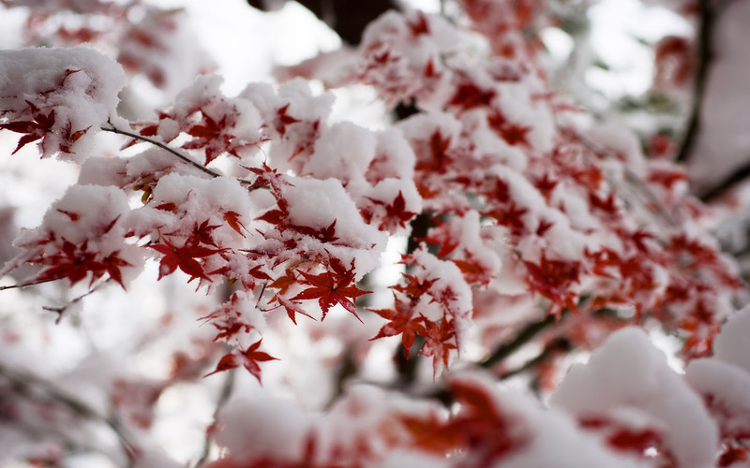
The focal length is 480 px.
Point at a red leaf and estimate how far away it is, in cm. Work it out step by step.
Pixel: (332, 288)
Endpoints: (300, 273), (370, 292)
Apparent span = sqrt((370 - 300)**2 + (292 - 273)**2) = 73 px
Actual span ~ 4.8 cm
Depth = focal length * actual span / apparent span = 480 * 4.8 / 73 = 31.6 cm
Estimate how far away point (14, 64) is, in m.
0.309
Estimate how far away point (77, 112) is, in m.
0.309
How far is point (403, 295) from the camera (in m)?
0.374
